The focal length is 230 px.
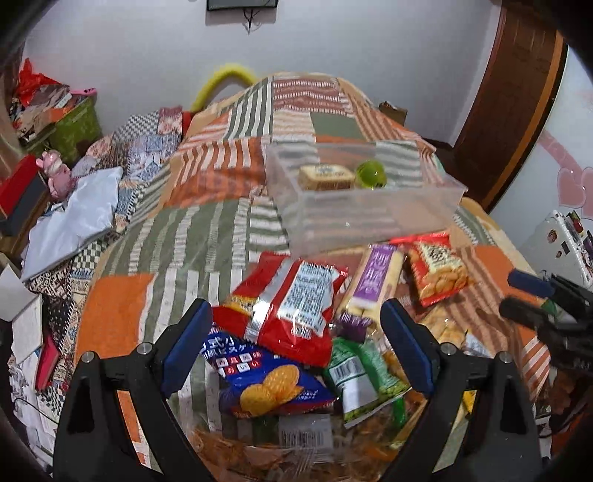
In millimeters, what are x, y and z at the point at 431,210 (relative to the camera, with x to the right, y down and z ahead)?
(176, -38, 258)

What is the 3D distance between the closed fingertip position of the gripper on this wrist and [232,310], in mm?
47

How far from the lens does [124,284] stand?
195mm

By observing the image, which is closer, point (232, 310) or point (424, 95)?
point (232, 310)

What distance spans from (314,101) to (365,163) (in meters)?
0.261

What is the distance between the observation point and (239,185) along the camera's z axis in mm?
343

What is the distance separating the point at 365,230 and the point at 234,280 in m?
0.147

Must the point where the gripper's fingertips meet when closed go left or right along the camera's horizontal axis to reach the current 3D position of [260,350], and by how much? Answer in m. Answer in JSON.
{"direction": "left", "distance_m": 0.025}

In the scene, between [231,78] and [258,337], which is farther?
[231,78]

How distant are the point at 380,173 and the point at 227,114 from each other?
0.384 meters

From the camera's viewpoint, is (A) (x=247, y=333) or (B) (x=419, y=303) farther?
(B) (x=419, y=303)

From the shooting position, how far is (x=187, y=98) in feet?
3.751

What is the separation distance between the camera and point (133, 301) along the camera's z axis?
180 mm

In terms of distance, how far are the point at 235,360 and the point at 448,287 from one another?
0.672 feet

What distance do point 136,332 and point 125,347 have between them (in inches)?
0.82

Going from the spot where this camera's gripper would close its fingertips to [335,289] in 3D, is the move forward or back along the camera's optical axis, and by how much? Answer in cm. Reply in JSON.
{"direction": "forward", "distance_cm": 7.3}

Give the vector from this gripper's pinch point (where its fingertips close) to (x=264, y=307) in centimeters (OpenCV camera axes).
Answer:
(-2.2, 1.0, 1.5)

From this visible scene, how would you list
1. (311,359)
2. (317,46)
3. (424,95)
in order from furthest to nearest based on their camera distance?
(424,95) → (317,46) → (311,359)

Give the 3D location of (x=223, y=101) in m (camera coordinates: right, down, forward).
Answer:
(-0.265, -0.498, 0.678)

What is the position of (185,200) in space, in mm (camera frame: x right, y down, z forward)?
(-167, -58, 309)

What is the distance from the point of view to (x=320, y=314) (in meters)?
0.151

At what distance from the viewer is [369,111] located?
20.34 inches

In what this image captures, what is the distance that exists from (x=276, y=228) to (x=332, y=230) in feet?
0.256

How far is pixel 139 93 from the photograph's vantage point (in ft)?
3.205

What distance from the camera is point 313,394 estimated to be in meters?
0.124

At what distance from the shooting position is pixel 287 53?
3.500 feet

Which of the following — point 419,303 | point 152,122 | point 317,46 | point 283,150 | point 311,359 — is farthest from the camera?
point 317,46
